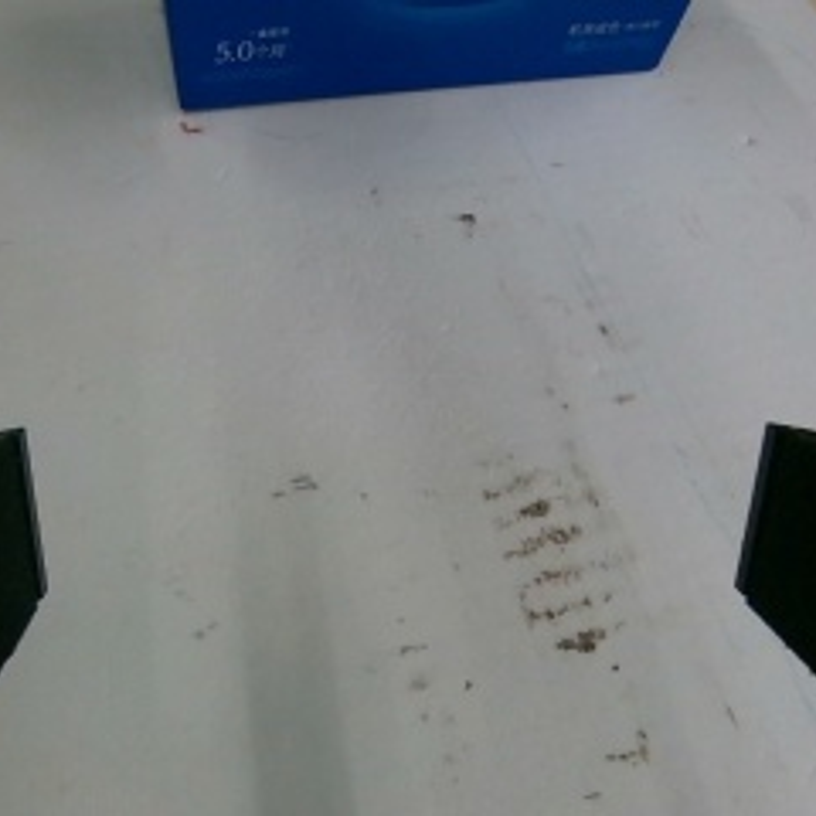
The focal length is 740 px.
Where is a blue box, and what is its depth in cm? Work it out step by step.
Pixel: (423, 42)
Edge pixels: (171, 56), (661, 56)
Apparent size = 661 - 171 = 490 px
Real size ≈ 24.3 cm
Distance from the camera = focal length * real size / apparent size = 740 * 24.3 / 490 = 36.7 cm
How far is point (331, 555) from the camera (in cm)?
24.5
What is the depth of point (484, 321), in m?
0.295
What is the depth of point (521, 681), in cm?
22.7
